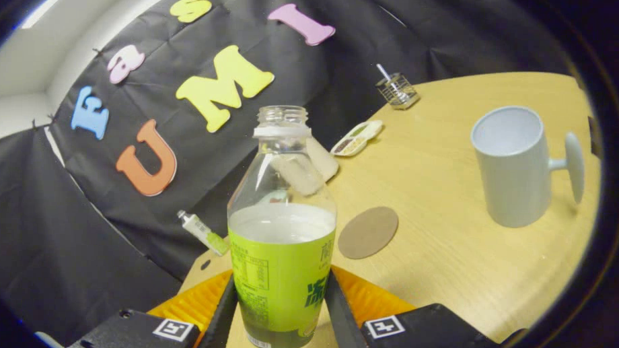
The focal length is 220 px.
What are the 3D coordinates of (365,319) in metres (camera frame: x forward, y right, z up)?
(0.077, 0.030, -0.077)

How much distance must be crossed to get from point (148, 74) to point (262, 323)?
108.9 centimetres

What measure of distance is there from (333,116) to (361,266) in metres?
0.653

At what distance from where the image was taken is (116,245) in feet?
2.058

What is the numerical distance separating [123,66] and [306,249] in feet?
4.034

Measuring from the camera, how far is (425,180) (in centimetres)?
31.8

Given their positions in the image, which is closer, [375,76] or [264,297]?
[264,297]

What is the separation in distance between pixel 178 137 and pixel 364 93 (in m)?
0.768

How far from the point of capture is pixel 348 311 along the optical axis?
85 mm

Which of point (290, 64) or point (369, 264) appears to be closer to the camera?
point (369, 264)

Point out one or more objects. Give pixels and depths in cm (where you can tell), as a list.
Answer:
- shallow oval dish (356, 138)
- small wire basket (397, 91)
- white cup (511, 164)
- round brown coaster (368, 232)
- small tube (202, 232): 53.8 cm

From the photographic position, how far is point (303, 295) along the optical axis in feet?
0.349

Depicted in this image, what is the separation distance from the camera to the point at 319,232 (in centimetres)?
10.8

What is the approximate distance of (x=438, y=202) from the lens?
0.259 metres

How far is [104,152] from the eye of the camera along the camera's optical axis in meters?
0.697

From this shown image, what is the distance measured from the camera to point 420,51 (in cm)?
74.7

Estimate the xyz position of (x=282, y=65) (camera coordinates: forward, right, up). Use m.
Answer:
(0.723, -0.084, 0.473)

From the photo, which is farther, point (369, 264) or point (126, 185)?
point (126, 185)
